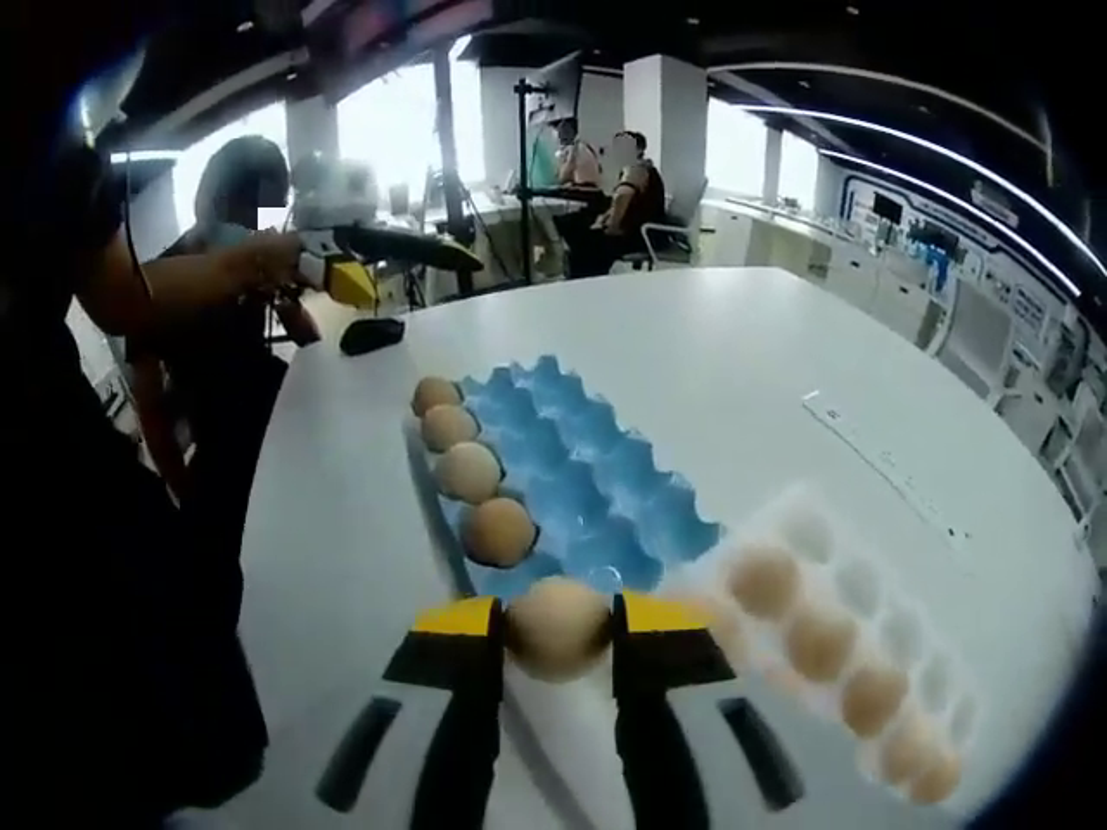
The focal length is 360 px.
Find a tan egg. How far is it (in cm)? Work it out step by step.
Position in the image: (497, 531)
Edges: (479, 505), (516, 563)
Span in pixels = sqrt((516 - 479)^2 + (563 - 505)^2) = 69 px
Actual span: about 3.7 cm
Depth = focal length * actual span / span in pixels = 360 * 3.7 / 69 = 19.3 cm
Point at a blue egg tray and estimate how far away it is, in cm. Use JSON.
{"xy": [616, 519], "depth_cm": 20.3}
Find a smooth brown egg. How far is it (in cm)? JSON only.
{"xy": [820, 638], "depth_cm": 12.4}
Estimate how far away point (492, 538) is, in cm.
18.2
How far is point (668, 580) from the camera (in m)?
0.17
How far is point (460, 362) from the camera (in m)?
0.41
